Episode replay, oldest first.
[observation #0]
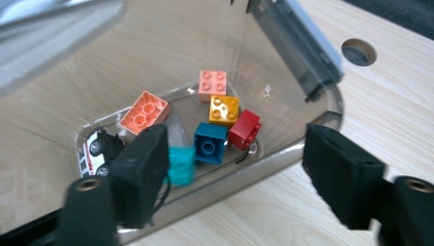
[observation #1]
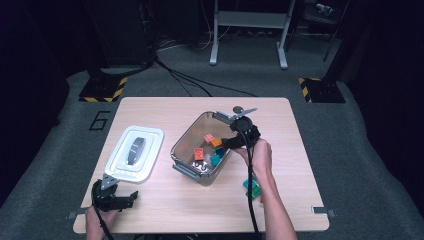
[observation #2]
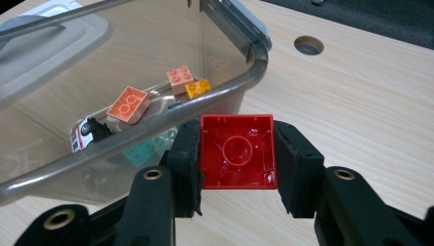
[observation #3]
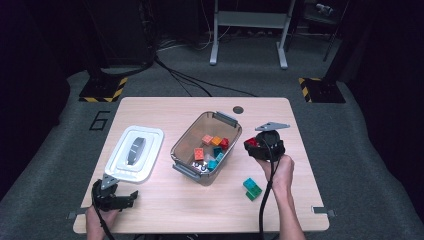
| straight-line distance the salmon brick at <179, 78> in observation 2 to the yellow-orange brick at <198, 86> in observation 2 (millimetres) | 29 |
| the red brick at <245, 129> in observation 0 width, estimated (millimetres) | 25 |
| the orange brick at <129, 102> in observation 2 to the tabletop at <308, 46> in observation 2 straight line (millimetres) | 314 |
